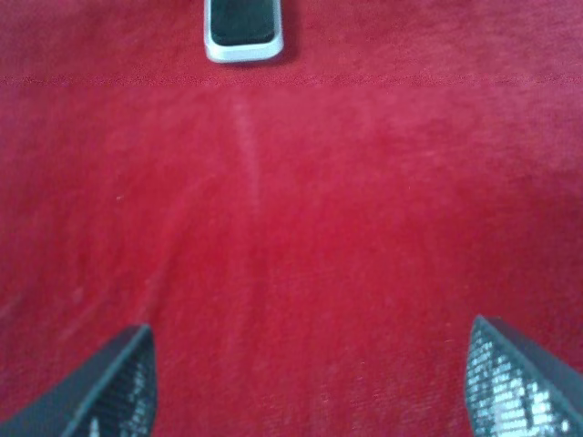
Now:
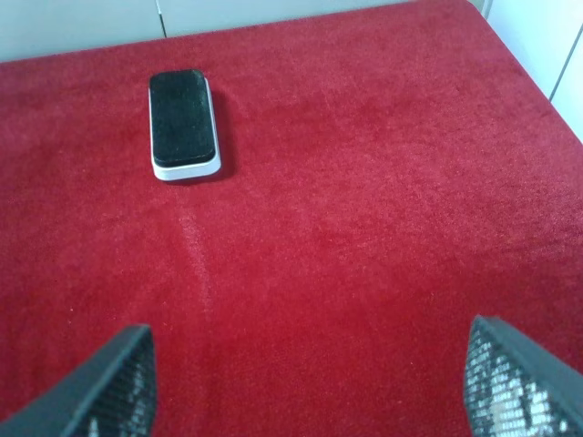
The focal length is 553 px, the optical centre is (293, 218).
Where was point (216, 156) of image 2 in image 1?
[278, 36]
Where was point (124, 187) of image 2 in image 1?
[175, 65]
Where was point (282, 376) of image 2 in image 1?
[329, 286]
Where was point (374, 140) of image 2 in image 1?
[459, 28]
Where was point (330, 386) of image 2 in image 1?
[377, 302]
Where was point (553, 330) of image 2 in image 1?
out of view
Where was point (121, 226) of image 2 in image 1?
[172, 110]
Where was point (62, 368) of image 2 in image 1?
[111, 255]
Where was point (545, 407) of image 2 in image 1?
on the gripper
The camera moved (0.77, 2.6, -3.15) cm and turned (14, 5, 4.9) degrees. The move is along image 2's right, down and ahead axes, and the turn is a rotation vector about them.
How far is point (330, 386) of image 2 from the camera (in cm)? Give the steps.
In image 1: (377, 302)
Lens distortion: small
Corrected for the turn = (377, 302) rotated by (-14, -5, -4.9) degrees = (345, 441)
Shift in y = 441 - 386 = 55 px
Pixels from centre = 441 - 218 = 223 px
Depth = (focal length · move down - pixels from centre · move ahead) / shift = (553 · 2.6 - 223 · (-3.15)) / 55 = (1437.8 - (-702.45)) / 55 = 2140.25 / 55 = 38.9 cm
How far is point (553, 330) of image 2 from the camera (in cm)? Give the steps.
In image 1: out of view, so can't triangulate
Depth by eye ≈ 41.0 cm
